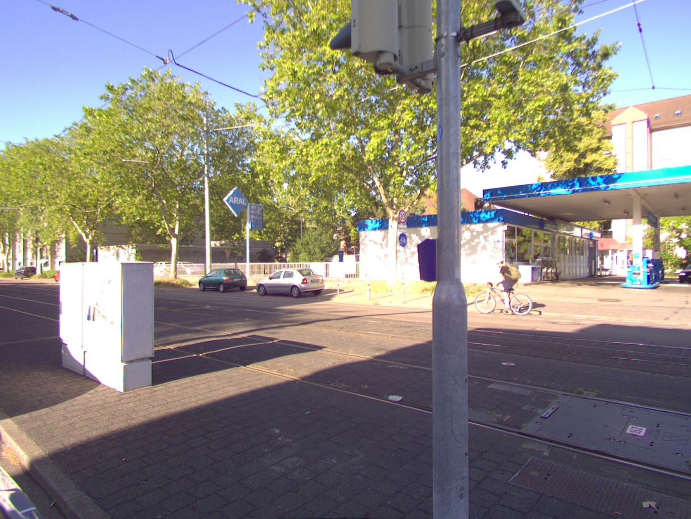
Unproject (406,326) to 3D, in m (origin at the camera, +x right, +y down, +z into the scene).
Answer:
(1.35, 1.44, 9.59)

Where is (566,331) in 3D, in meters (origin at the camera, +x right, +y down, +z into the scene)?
(4.61, 1.45, 9.11)

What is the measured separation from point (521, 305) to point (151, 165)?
26.5 m

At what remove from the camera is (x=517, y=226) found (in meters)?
24.7

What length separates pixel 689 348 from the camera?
6960 mm

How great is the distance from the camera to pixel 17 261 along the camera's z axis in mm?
78111

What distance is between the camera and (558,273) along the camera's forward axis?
27.5 meters

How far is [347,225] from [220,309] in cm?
4823

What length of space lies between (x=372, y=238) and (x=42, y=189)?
1346 inches

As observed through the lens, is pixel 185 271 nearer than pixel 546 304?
No

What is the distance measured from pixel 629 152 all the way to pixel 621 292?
130 ft

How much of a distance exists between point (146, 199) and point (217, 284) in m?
14.5

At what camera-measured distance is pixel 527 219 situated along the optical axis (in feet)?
84.5

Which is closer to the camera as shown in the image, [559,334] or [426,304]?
[559,334]

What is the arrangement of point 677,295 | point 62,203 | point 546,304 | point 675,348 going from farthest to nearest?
point 62,203
point 677,295
point 546,304
point 675,348

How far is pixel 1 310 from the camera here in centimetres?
1405

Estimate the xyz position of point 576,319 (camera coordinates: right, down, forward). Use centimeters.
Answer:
(646, 163, 1222)

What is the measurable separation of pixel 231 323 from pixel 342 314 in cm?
341

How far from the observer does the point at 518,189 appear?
875 inches

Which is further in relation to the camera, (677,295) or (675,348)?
(677,295)

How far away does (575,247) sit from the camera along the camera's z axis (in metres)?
35.3

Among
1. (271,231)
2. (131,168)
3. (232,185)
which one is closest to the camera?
(131,168)

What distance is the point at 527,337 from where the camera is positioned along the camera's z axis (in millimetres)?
8056
